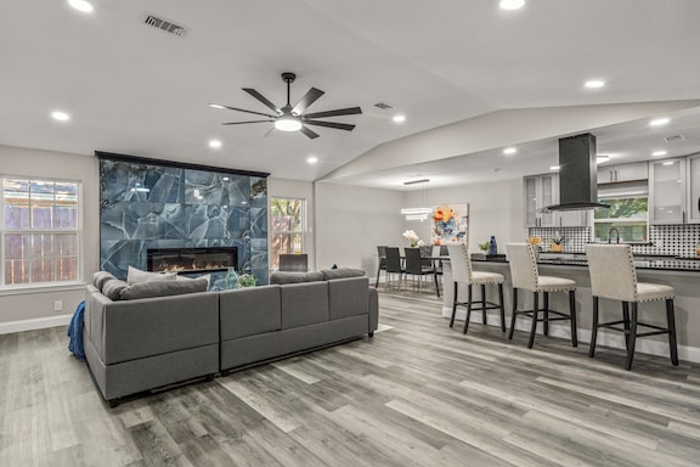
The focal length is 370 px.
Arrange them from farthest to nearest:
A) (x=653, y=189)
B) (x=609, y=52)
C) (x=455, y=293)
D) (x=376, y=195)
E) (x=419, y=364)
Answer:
(x=376, y=195), (x=653, y=189), (x=455, y=293), (x=419, y=364), (x=609, y=52)

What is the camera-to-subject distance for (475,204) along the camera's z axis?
8.94 meters

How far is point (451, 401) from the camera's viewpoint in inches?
110

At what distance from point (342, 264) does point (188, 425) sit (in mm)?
6885

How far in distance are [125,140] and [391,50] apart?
13.8 ft

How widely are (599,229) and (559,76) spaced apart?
4555 millimetres

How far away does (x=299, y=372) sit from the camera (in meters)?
3.40

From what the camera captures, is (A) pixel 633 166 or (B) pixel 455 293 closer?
(B) pixel 455 293

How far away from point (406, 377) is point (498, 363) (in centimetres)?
101

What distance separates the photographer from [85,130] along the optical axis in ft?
16.2

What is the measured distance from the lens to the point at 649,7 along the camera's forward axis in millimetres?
2308

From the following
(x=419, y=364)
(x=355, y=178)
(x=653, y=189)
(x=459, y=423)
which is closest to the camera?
(x=459, y=423)

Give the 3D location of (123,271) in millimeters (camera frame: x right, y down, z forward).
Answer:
(-3586, 606, 5834)

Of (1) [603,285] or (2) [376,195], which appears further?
(2) [376,195]

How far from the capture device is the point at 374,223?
9.92m

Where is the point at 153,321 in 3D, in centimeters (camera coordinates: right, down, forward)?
(-154, 69, 291)

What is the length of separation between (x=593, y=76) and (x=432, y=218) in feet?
21.2

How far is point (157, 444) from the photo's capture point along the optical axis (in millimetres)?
2208

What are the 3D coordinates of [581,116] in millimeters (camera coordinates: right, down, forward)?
(2739, -1389, 4493)

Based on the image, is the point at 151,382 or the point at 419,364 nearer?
the point at 151,382

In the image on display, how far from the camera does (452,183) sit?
346 inches

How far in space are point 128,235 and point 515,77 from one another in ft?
19.0

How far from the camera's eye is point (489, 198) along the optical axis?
28.6ft
